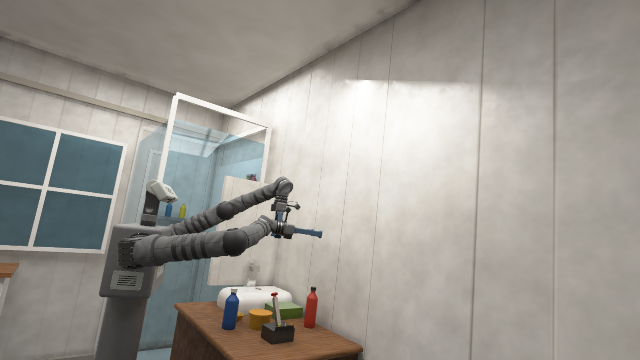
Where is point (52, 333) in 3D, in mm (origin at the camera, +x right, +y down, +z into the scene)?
(-2228, 1278, 2676)

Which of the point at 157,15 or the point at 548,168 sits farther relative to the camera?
the point at 157,15

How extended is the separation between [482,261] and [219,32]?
6.770 ft

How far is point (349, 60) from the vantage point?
203.6 centimetres

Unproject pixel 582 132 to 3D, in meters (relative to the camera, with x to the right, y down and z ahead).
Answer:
(0.832, -0.151, 1.019)

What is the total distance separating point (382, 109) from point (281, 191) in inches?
27.41

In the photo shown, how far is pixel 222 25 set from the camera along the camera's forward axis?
2081 mm

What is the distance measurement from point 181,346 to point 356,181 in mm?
1303

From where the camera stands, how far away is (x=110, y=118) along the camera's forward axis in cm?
300.5

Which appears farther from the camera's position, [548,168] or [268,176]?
[268,176]

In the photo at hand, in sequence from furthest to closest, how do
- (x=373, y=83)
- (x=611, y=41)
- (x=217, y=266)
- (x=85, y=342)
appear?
(x=85, y=342), (x=217, y=266), (x=373, y=83), (x=611, y=41)

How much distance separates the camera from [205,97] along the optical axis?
3372mm

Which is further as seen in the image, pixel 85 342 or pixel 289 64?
pixel 85 342

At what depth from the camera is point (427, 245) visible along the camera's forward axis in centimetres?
136.8

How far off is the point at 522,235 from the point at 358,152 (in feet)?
3.035

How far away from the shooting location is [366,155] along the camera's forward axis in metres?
1.758

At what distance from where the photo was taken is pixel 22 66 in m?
2.642

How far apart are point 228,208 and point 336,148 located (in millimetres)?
740

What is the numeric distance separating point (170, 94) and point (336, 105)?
2144 mm

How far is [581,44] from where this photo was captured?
106.6 cm

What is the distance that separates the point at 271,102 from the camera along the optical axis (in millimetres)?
2794

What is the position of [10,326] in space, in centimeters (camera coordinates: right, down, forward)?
(-243.1, 115.1, 252.3)

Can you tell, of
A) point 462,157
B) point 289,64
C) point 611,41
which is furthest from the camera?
point 289,64
